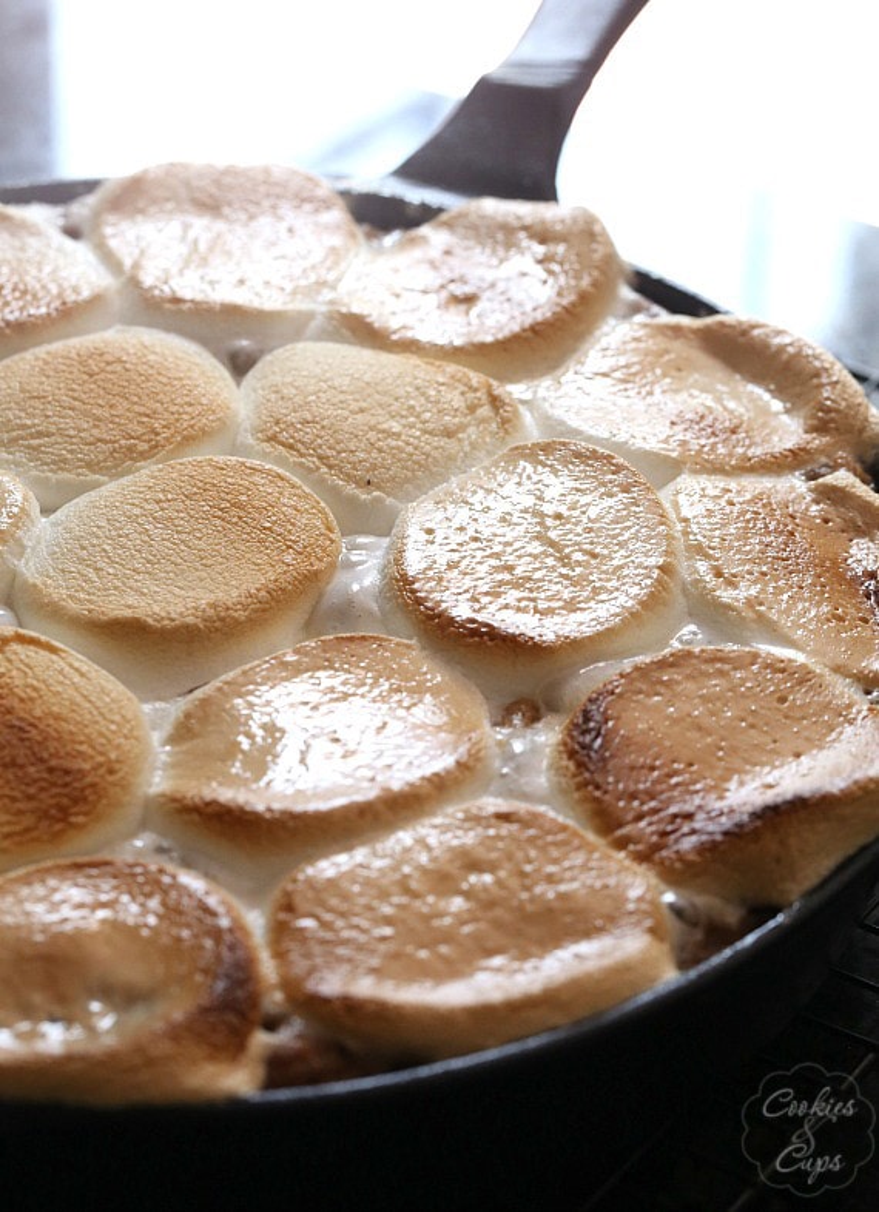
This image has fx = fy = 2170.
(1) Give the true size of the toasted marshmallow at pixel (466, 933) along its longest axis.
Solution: 1.9 in
